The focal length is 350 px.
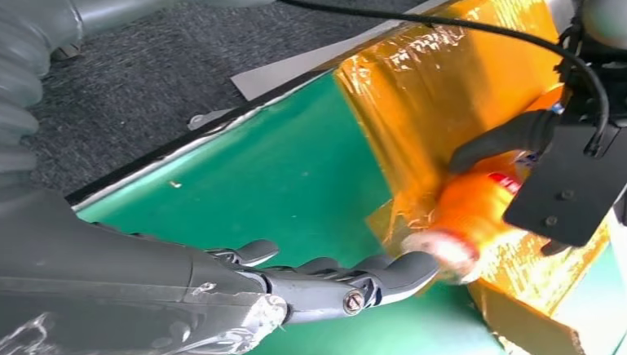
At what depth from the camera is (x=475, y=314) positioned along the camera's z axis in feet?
1.067

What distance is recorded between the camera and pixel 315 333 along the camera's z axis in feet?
0.794

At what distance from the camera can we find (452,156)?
0.977 feet

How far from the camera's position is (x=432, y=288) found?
29.9 cm

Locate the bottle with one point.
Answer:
[467,217]

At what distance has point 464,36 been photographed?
1.027 ft

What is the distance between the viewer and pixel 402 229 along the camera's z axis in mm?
281

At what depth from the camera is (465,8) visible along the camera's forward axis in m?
0.319
